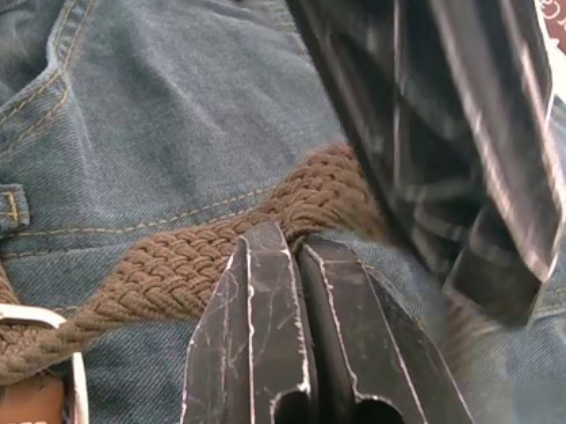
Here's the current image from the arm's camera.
What's the z-distance of the point at (x=553, y=22) from the camera? In centimeters, please. No need to be exact. Tell me briefly.
=> Roughly 45cm.
how far is it the point at (x=262, y=312) to the braided brown belt located at (x=172, y=262)
In centimeters, please. No need to be exact. Tell me briefly.
=> 4cm
Compared with the braided brown belt located at (x=172, y=262), is the point at (x=262, y=312) closer to the camera? Write 1 for yes and 0 for no.
=> 1
Is distance camera to the point at (x=509, y=241) smaller than 6.9cm? Write 1 for yes and 0 for no.
=> 0
Which one's further back, the point at (x=102, y=16) or the point at (x=325, y=374)? Tell me briefly.
=> The point at (x=102, y=16) lies farther out.
Given 6cm, is the point at (x=114, y=279) nearer the camera than that? Write 1 for yes and 0 for no.
=> 0
For this image, determine the depth of the point at (x=314, y=126). In centimeters, please. No need to be exact. Tell me briefly.
=> 25cm, roughly.
